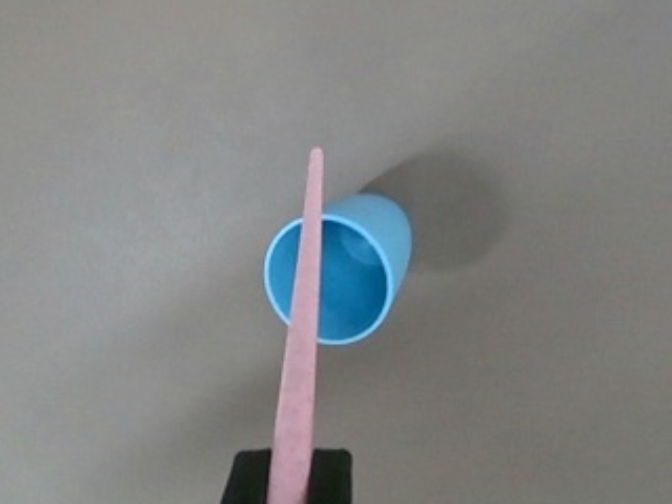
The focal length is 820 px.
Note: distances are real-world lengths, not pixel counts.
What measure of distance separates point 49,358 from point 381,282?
1.049ft

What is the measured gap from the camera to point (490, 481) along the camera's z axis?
0.59 meters

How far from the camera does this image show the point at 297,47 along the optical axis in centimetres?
53.3

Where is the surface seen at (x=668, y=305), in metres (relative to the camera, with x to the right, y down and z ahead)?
(0.210, 0.033, 0.513)

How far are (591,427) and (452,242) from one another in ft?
0.52

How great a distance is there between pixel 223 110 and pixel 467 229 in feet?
0.61

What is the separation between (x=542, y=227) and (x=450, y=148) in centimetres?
7.8

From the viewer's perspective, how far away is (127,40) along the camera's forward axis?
1.856 ft

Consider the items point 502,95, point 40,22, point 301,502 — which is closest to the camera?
point 301,502

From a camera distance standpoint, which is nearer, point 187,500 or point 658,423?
point 658,423

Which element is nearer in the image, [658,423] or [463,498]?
[658,423]

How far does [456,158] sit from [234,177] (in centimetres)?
15.9

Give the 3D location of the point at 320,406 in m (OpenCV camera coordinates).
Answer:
(-0.011, 0.114, 0.614)

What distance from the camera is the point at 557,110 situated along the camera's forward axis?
0.50 meters

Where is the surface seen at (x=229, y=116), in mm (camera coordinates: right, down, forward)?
(-73, -95, 562)

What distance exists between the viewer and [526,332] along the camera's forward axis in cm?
54.9

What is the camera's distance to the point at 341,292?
0.51 meters

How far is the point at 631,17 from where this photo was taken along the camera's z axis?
18.36 inches

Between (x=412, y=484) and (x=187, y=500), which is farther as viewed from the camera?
(x=187, y=500)

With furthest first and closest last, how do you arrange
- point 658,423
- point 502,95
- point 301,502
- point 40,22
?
point 40,22, point 658,423, point 502,95, point 301,502

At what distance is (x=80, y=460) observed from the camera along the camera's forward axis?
700 millimetres

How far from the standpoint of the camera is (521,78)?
1.628 feet

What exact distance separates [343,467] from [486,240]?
39.8 cm
